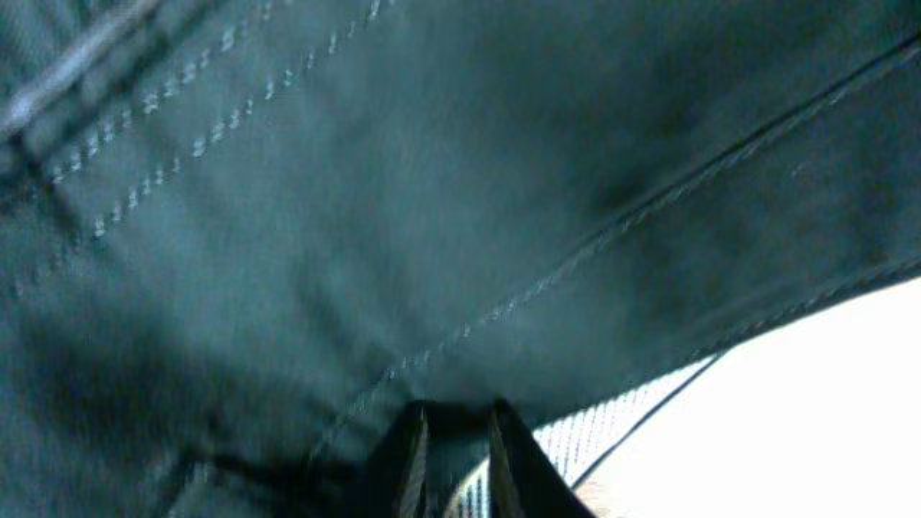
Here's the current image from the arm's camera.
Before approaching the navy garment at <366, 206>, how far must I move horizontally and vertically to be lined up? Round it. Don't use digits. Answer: two centimetres to the left, four centimetres up
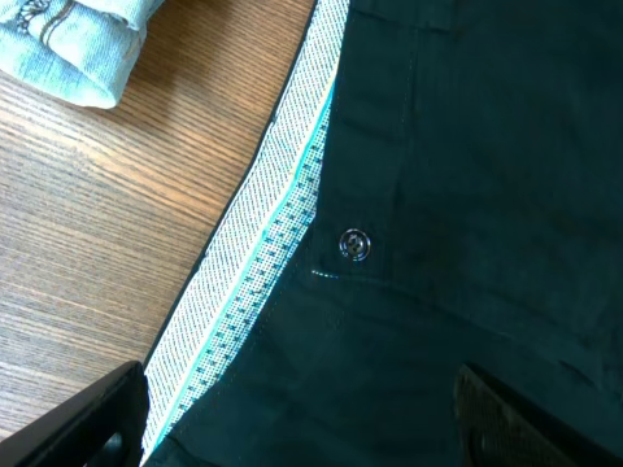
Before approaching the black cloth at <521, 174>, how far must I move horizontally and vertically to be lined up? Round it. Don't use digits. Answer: eleven centimetres to the right, zero centimetres up
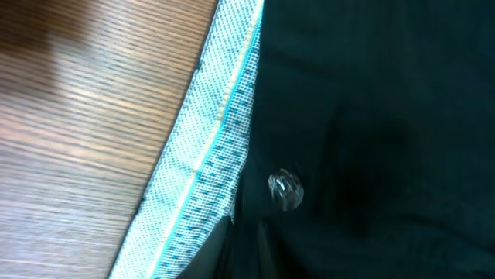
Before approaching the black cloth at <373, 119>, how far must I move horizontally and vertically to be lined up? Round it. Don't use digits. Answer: seven centimetres to the right, two centimetres up
